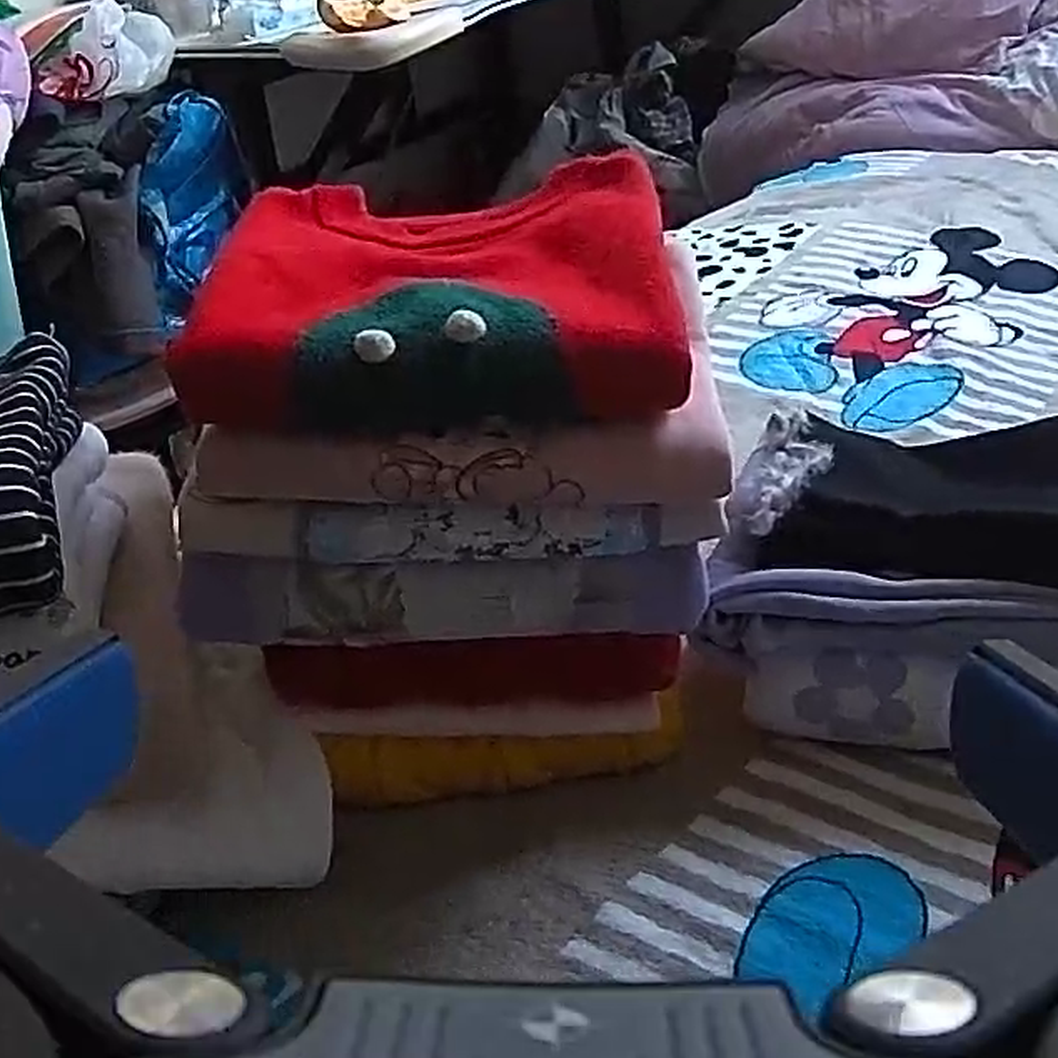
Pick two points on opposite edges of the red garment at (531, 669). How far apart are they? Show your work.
Actual span ≈ 18.6 cm
Edge pixels: (270, 678), (678, 665)
Span in the image = √((678 − 270)² + (678 − 665)²) = 408 px
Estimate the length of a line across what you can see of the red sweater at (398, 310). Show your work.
Actual span ≈ 19.3 cm
Edge pixels: (179, 335), (675, 280)
Span in the image = √((675 − 179)² + (335 − 280)²) = 499 px
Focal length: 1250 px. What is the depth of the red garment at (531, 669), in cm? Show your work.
Distance from the camera = focal length × actual span / span in the image = 1250 × 18.6 / 408 = 57.0 cm
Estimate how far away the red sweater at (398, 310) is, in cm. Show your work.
Distance from the camera = focal length × actual span / span in the image = 1250 × 19.3 / 499 = 48.3 cm
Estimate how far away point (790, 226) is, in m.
1.229
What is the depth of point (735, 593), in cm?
56.8
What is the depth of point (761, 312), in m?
1.062
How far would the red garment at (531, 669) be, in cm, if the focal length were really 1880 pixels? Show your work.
Distance from the camera = focal length × actual span / span in the image = 1880 × 18.6 / 408 = 85.7 cm
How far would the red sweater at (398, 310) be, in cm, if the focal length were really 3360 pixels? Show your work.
Distance from the camera = focal length × actual span / span in the image = 3360 × 19.3 / 499 = 130.0 cm
